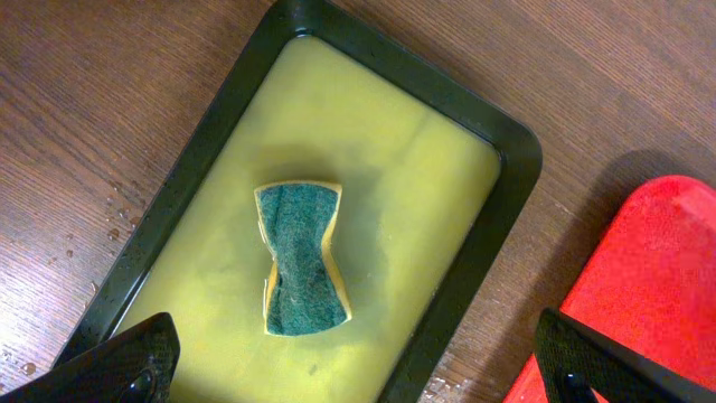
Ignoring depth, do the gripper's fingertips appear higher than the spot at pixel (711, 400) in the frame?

Yes.

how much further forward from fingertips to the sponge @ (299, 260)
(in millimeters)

106 mm.

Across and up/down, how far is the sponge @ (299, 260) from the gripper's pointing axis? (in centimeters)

3.4 cm to the left and 5.2 cm down.

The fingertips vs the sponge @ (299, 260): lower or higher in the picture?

Lower.

